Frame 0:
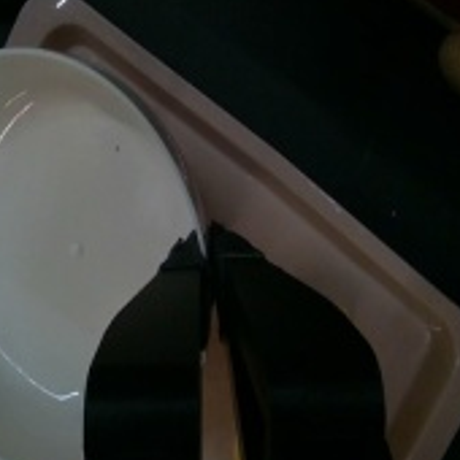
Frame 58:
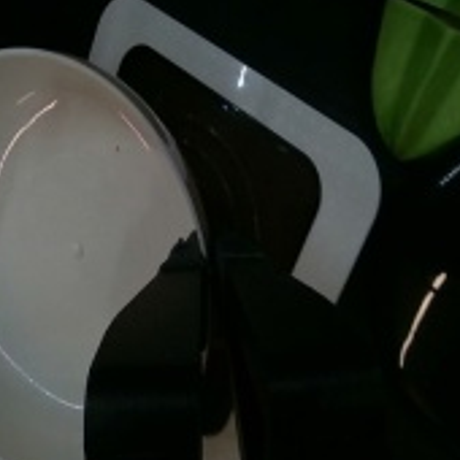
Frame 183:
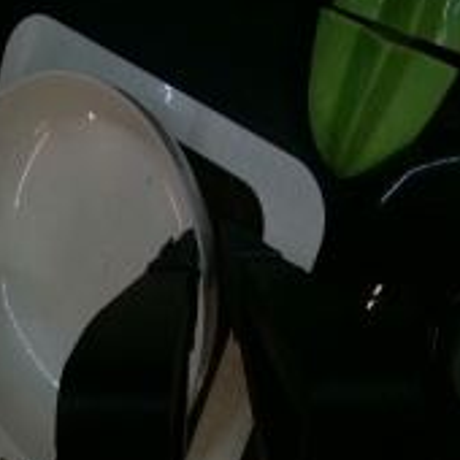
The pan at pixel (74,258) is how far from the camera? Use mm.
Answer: 166
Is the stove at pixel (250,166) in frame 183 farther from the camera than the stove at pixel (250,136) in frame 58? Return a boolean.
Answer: False
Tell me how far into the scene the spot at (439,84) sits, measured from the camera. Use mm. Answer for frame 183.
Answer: 150
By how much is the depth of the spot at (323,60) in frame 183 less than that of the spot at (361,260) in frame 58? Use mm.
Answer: 31
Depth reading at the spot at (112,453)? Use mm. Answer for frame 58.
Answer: 71
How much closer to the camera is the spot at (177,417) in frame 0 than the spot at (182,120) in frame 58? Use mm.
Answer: 130
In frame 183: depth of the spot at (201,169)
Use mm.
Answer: 169
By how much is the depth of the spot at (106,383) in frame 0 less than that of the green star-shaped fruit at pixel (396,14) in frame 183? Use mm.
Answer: 71
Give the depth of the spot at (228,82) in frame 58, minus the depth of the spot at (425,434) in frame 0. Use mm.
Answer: 31
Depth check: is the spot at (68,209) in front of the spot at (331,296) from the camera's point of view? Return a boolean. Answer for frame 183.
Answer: False
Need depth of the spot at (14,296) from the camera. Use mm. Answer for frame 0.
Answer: 152
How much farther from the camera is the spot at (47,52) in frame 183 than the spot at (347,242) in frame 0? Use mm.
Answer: 25
